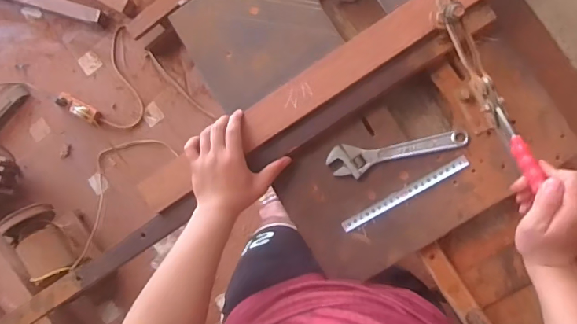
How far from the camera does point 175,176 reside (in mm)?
702

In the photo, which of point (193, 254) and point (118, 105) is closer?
point (193, 254)

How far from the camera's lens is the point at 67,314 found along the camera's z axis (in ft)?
5.279

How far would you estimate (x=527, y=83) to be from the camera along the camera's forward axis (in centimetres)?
65.6

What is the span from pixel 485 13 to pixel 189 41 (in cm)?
43.8

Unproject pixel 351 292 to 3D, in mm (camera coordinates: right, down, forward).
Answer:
(83, 170, 607)

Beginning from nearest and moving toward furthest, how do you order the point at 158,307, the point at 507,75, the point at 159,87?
the point at 158,307 → the point at 507,75 → the point at 159,87

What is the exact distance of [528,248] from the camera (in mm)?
527

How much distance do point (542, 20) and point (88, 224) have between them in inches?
58.09

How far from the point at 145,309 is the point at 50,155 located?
1398 millimetres

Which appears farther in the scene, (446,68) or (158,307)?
(446,68)

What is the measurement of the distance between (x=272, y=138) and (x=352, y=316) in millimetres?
270

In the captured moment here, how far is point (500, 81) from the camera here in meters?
0.662

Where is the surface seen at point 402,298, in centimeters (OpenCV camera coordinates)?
(15.8, 18.9, 64.3)

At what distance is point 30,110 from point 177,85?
1.892 ft

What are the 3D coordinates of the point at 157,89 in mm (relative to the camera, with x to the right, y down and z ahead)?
(-473, -263, 1673)

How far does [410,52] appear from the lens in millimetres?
647

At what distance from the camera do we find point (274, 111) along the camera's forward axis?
2.181 feet

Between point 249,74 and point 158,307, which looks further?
point 249,74

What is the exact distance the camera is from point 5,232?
148.5cm

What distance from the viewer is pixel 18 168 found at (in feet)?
5.567

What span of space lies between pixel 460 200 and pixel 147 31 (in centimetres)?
132.6

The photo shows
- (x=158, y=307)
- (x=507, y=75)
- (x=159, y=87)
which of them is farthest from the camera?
(x=159, y=87)
